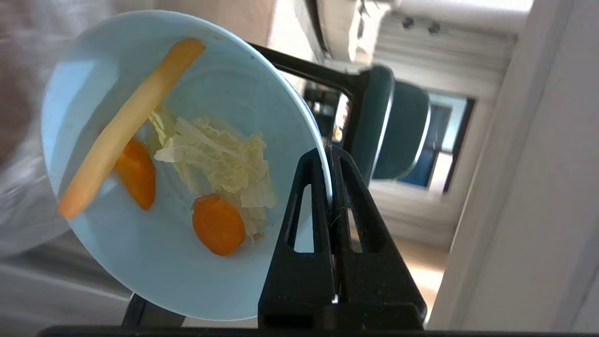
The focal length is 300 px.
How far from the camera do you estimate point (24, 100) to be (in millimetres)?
495

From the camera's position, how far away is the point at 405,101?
1135 millimetres

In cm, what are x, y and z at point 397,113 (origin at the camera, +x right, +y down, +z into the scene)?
(37.8, -22.2, 116.7)

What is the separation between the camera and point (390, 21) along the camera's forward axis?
3.99 metres

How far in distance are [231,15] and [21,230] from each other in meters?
1.10

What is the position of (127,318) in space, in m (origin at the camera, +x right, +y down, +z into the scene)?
(-0.221, 0.188, 0.380)

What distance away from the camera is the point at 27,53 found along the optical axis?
1.584ft

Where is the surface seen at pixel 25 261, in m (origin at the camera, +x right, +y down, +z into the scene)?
(-0.377, 0.124, 0.409)

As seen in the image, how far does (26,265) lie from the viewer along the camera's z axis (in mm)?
406

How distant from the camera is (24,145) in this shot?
1.671 ft

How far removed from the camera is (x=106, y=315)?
385mm

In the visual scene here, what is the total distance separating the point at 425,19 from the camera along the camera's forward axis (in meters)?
3.81

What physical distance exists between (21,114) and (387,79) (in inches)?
28.99

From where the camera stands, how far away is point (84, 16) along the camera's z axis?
569mm
